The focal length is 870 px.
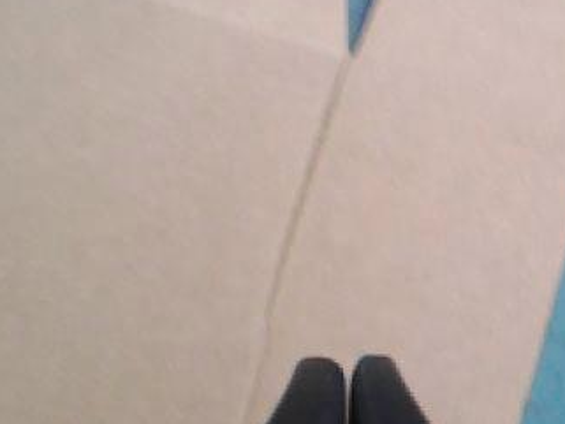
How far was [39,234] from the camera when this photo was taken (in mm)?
308

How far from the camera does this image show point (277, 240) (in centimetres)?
31.4

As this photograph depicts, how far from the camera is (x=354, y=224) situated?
12.46 inches

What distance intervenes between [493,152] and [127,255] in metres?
0.139

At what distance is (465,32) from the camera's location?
1.059ft

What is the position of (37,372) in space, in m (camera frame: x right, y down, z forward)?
(-0.083, 0.055, 0.305)

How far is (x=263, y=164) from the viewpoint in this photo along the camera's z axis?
1.034 ft

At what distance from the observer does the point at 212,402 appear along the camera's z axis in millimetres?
310

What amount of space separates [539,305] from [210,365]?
123mm

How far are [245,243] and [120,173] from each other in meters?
0.051

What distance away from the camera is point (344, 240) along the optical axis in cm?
31.6

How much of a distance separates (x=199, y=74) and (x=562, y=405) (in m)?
0.180

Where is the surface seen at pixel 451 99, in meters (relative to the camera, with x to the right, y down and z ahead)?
(0.063, -0.042, 0.321)

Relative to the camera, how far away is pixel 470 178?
12.61 inches

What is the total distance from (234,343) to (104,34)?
120 millimetres

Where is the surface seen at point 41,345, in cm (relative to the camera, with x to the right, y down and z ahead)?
(-8.2, 4.6, 30.6)

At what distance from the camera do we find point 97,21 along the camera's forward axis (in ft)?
1.029

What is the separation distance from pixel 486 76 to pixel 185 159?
11.6 cm
